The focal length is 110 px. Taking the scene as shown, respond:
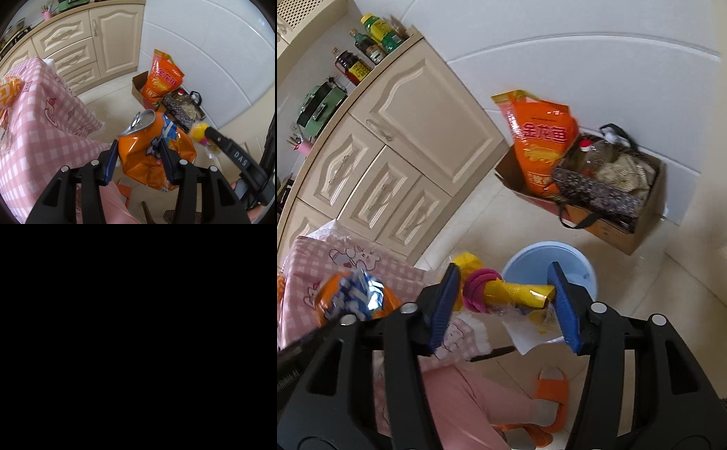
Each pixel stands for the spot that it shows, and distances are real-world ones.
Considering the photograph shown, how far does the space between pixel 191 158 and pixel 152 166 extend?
0.057 meters

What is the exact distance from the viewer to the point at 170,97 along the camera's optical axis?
1.973 ft

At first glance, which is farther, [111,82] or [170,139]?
[111,82]

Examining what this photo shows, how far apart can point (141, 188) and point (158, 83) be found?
2.493 ft

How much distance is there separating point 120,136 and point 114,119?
76.8 cm

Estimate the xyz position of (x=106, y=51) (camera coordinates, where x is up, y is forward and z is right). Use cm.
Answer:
(51.5, 71.6, -25.9)

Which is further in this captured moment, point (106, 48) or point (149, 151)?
point (106, 48)

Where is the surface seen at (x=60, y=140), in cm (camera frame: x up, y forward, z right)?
(-3.3, 11.1, -10.5)

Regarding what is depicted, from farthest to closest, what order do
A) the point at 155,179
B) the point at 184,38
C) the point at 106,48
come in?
the point at 106,48
the point at 184,38
the point at 155,179

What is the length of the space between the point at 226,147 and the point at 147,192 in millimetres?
728

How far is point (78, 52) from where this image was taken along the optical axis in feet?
1.892

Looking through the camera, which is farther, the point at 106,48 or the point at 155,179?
the point at 106,48

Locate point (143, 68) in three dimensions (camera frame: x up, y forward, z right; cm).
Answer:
(47.0, 98.8, 5.2)

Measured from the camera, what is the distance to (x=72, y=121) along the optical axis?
0.733 feet

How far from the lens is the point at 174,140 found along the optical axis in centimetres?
12.4

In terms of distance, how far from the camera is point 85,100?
2.984 feet

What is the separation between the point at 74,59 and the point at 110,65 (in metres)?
0.347

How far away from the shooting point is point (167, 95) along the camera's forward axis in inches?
24.10

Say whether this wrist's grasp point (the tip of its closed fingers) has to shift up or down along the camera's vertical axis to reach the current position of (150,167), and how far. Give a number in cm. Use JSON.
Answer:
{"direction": "down", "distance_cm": 1.8}

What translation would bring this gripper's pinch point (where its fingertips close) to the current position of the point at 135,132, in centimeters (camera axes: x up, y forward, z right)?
(1.8, -3.2, -0.2)

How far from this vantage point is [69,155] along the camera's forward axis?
0.392 ft

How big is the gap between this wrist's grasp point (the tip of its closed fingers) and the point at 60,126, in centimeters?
15.6

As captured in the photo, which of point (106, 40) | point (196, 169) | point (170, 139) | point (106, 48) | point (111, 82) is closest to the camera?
point (196, 169)

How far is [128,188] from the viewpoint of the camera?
1.929 feet

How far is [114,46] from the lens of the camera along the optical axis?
716mm

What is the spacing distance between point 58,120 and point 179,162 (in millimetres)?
210

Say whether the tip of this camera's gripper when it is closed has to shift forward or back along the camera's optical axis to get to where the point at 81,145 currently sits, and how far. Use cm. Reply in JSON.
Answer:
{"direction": "forward", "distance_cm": 3.0}
